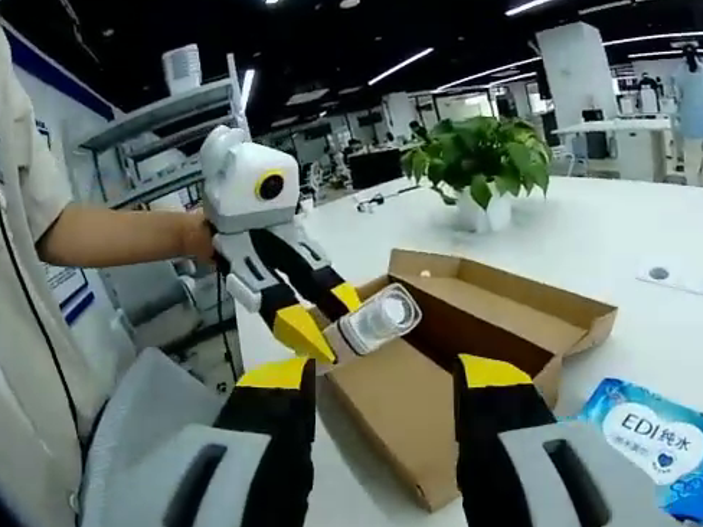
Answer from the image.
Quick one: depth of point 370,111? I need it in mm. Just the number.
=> 5677
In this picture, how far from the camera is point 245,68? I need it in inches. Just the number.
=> 139.1
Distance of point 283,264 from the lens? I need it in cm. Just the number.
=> 27.0
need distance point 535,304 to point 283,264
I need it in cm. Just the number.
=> 34.1
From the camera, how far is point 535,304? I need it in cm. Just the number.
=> 37.3
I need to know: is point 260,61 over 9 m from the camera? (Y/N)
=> N
